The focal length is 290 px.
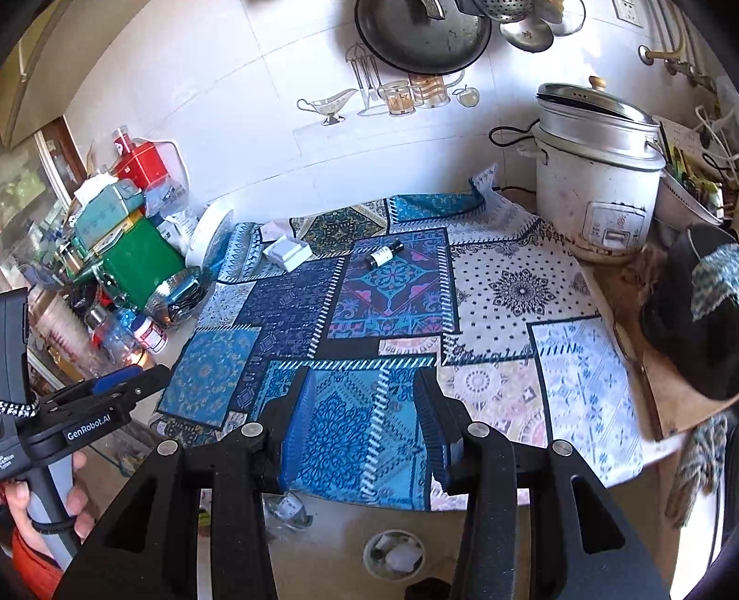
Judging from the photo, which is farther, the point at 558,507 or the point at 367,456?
the point at 367,456

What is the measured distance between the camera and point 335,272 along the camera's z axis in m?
0.516

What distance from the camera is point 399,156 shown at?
1.698ft

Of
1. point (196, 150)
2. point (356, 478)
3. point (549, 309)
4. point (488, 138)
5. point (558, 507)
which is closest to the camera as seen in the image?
point (558, 507)

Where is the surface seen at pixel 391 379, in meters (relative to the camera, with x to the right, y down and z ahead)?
(0.026, 0.095, 0.333)

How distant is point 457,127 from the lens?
0.455 m

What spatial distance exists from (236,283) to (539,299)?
1.909 ft

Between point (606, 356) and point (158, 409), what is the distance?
68.4 cm

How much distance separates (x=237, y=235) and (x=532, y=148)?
62.8cm

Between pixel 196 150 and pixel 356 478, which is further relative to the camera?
pixel 196 150

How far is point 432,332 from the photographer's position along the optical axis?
367mm

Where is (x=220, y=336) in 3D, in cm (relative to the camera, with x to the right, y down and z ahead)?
(-27.1, 6.7, 47.4)

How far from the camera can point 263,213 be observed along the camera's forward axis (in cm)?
64.7

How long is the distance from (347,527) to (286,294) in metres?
0.787

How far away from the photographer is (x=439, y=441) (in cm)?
7.7

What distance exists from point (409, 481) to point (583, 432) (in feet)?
0.619

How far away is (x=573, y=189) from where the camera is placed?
0.309m

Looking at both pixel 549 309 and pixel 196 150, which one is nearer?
pixel 549 309

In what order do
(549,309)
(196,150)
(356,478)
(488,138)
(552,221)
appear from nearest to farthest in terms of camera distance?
(356,478)
(549,309)
(552,221)
(488,138)
(196,150)

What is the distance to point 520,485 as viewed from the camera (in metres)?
0.064

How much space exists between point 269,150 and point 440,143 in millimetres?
352

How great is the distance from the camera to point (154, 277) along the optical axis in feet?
1.781

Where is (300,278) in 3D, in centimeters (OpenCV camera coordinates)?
(-13.0, -4.1, 53.5)
